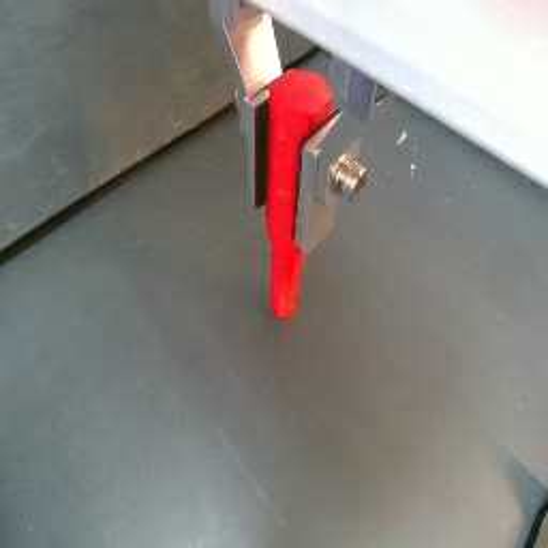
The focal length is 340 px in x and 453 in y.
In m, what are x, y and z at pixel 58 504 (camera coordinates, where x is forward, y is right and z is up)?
(0.147, -0.092, -0.075)

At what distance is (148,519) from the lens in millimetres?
144

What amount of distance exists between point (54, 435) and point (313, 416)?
0.413 ft

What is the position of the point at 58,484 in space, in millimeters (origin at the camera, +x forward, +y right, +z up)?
(150, -95, -71)

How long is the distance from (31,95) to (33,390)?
0.455 feet

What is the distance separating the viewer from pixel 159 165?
254 millimetres

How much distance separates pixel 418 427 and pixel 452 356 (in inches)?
1.53

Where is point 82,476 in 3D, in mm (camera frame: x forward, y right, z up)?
(152, -85, -69)

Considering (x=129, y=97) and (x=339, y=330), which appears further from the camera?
(x=129, y=97)

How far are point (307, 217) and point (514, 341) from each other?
14.0cm

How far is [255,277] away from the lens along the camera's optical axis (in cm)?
20.5

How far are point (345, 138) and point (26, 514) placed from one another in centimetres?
17.5

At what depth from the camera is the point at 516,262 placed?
0.210 meters

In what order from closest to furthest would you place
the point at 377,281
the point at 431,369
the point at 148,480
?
the point at 148,480 < the point at 431,369 < the point at 377,281

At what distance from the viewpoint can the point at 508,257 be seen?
21.1 centimetres

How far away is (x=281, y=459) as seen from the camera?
0.510ft

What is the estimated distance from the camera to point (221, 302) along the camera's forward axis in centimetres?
19.6

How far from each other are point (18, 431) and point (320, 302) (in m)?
0.162

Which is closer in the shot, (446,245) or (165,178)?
(446,245)

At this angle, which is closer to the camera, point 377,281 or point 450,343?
point 450,343

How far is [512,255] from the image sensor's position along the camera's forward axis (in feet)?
0.696

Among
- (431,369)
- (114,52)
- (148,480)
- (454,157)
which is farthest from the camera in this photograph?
(454,157)

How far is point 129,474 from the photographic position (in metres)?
0.152
